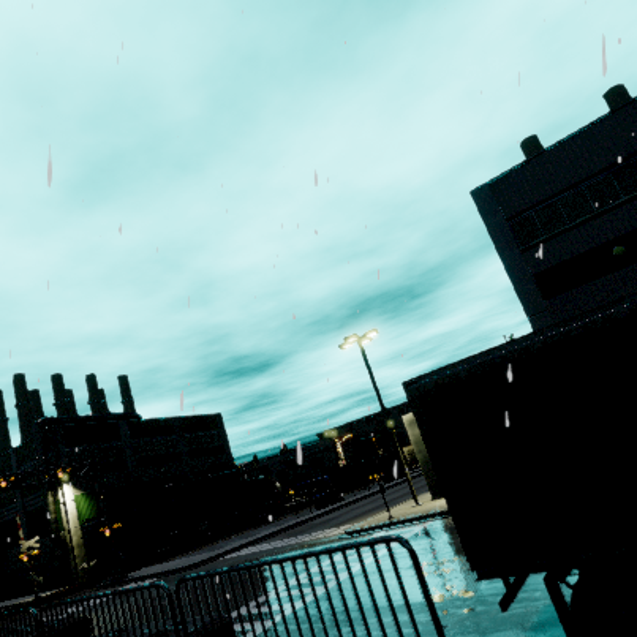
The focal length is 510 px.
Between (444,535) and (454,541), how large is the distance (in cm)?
168

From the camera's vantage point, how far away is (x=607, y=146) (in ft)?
86.8

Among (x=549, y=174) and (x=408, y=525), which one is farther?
(x=549, y=174)

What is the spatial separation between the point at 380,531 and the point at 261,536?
16.2 m

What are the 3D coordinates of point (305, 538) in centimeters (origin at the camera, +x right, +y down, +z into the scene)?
(-95, 1350, 2983)

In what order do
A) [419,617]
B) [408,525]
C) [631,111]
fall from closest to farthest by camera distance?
[419,617], [408,525], [631,111]

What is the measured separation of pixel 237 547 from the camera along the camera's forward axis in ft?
112

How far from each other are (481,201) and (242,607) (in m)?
23.2

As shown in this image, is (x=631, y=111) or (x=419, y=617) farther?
(x=631, y=111)

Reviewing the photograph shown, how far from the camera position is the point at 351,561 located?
58.6 feet

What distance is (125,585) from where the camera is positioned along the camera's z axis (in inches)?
1246

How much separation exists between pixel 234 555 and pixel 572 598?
29020mm

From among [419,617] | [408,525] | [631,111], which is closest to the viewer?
[419,617]

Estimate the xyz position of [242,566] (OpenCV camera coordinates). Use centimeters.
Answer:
(-51, 165, 316)

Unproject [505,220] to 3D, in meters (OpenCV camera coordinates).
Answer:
(9.33, -4.81, 28.17)

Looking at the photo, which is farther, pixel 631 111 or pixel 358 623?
pixel 631 111

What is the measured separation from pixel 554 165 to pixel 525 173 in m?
1.27

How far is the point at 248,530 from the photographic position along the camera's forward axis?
4975 cm

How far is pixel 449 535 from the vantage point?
18.0 metres

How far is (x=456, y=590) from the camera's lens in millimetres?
11104

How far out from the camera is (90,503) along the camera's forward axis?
152 ft

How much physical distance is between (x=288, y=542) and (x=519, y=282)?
64.5 feet

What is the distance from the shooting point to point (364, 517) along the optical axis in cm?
3227
